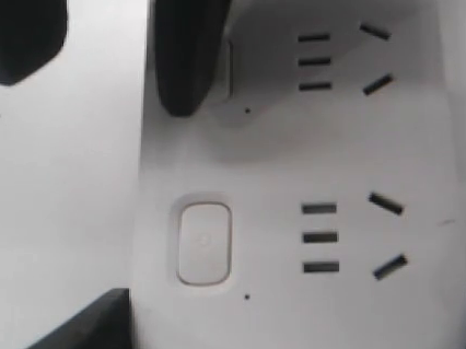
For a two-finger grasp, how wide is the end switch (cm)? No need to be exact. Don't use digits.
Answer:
one centimetre
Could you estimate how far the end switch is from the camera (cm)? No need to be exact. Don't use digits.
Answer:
eleven centimetres
